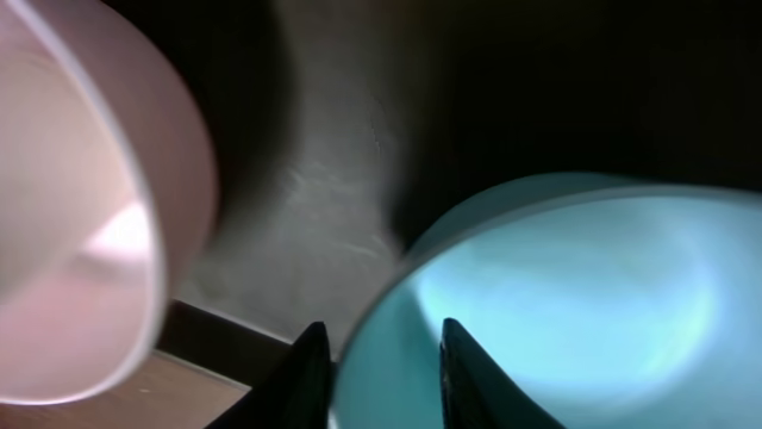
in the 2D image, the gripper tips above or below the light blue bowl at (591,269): below
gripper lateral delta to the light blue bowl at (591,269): right: 6.1 cm
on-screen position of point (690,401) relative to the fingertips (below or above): below
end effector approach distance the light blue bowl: 2.2 cm
